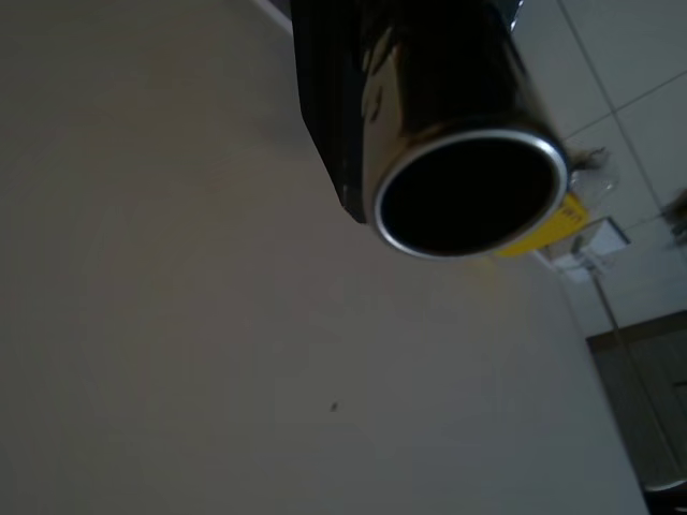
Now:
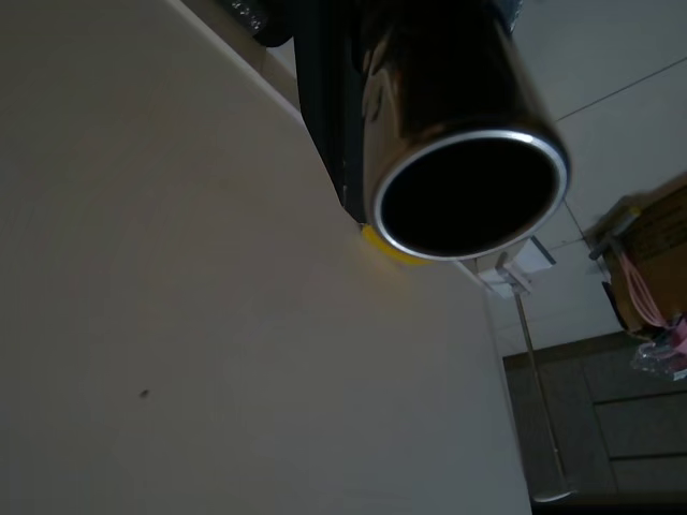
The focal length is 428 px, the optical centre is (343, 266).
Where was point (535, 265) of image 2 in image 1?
[608, 247]
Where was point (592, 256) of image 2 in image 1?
[675, 232]
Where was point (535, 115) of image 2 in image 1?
on the gripper
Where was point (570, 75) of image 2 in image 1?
[663, 44]
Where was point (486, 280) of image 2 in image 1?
[561, 266]
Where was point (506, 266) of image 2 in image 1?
[582, 250]
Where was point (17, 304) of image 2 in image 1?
[219, 326]
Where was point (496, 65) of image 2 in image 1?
on the gripper
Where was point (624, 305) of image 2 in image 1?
out of view
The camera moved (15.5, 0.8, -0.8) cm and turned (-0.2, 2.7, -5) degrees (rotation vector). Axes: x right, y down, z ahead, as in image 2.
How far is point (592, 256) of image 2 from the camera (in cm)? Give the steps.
Same point in image 1: (675, 232)
Lens distortion: small
Corrected for the turn = (675, 232) rotated by (0.2, -2.7, 5) degrees = (646, 259)
Shift in x = 646 - 592 = 54 px
Pixels from centre = 646 - 343 = 303 px
Depth = (focal length * move right - pixels from centre * move ahead) / shift = (428 * 15.5 - 303 * (-0.8)) / 54 = (6634 - (-242.4)) / 54 = 6876.4 / 54 = 127.3 cm
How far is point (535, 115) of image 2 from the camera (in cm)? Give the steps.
Same point in image 1: it moves with the camera, so can't triangulate
Depth by eye: about 8.2 cm
